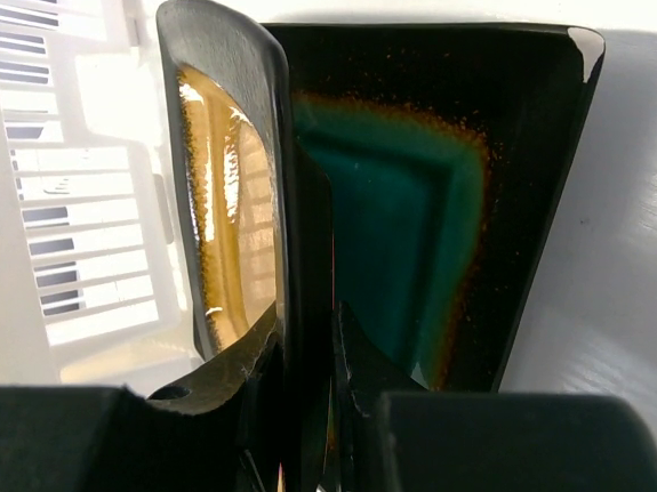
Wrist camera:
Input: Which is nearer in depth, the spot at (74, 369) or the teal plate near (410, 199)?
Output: The teal plate near (410, 199).
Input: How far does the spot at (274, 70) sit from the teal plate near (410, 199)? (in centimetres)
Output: Approximately 7.9 centimeters.
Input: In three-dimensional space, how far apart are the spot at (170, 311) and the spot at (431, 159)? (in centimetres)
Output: Approximately 27.9 centimeters.
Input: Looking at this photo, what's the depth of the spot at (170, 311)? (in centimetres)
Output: Approximately 36.6 centimeters.
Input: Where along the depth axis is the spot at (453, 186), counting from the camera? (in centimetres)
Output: Approximately 15.2 centimeters.
